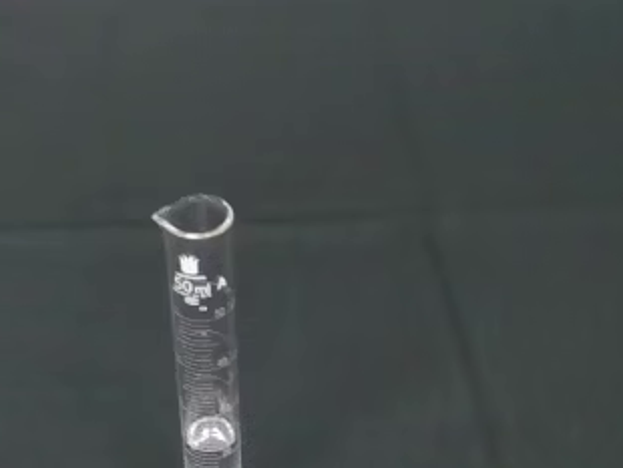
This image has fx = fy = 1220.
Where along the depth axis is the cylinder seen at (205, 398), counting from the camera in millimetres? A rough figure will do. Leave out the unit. 519
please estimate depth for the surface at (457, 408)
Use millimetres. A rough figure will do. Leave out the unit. 660
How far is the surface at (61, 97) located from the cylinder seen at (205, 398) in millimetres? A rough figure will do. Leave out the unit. 440
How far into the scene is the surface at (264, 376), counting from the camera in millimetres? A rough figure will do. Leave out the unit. 676
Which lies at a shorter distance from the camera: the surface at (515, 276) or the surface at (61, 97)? surface at (515, 276)
